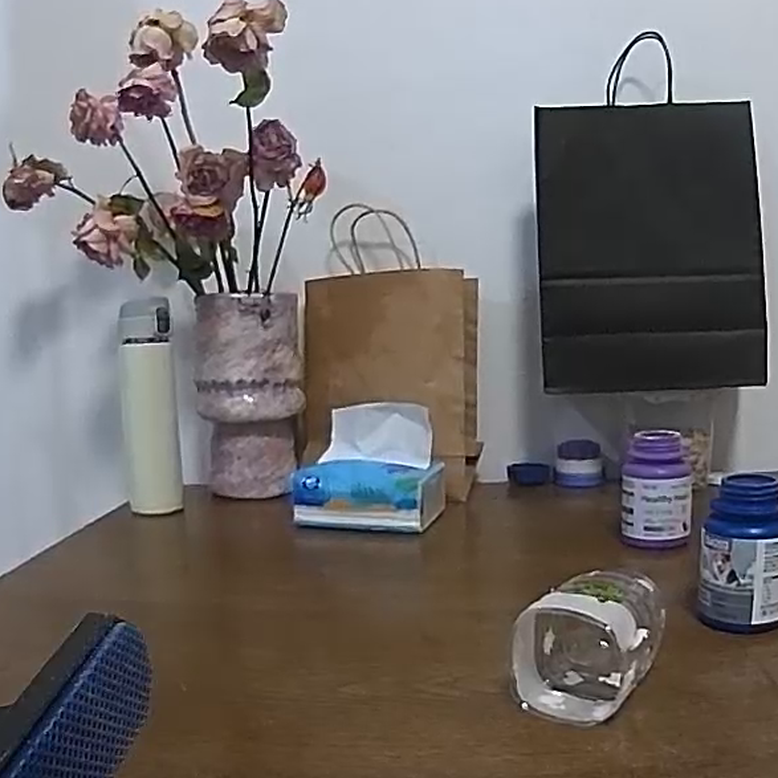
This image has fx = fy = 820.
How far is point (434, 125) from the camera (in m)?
0.987
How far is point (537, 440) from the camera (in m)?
1.024
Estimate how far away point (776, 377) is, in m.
1.023
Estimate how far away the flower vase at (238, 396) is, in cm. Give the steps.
True span ~ 12.4 cm
Edges: (196, 396), (302, 396)
Span in pixels = 302 - 196 = 106 px
Distance from the camera = focal length * true span / span in pixels = 820 * 12.4 / 106 = 95.9 cm
